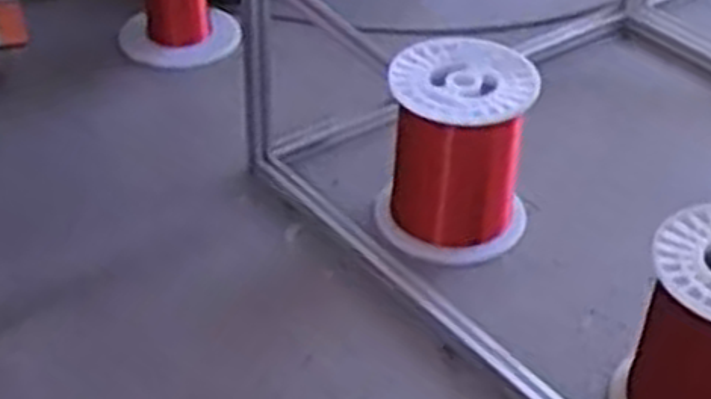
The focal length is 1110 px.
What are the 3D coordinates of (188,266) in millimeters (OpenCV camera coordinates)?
(-221, 89, 1466)

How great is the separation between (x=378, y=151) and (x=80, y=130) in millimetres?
457

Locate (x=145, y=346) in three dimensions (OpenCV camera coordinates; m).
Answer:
(-0.258, 0.182, 1.361)

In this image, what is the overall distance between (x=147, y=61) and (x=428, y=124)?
701 mm

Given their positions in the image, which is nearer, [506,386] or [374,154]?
[506,386]

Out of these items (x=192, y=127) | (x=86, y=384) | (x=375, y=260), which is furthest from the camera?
(x=192, y=127)

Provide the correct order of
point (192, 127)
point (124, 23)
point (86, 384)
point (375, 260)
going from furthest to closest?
point (124, 23) > point (192, 127) > point (375, 260) > point (86, 384)

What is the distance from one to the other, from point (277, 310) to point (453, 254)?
264 millimetres

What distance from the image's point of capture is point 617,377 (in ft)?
4.365

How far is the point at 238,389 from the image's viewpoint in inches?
51.73

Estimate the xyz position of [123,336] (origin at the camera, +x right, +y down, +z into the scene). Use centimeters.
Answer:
(-28.8, 17.0, 137.1)

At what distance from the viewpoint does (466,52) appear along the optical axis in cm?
149.2

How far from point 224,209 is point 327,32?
397 mm

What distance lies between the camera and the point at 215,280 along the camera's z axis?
1.449m

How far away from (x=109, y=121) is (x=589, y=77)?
793 millimetres

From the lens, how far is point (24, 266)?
1.450m

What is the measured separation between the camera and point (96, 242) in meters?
1.501

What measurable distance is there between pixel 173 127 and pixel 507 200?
0.541m

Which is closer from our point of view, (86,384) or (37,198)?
(86,384)

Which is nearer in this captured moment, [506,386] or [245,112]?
[506,386]

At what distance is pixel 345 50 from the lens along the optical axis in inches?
72.69

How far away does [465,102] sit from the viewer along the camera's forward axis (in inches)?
55.85

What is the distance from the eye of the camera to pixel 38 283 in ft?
4.684
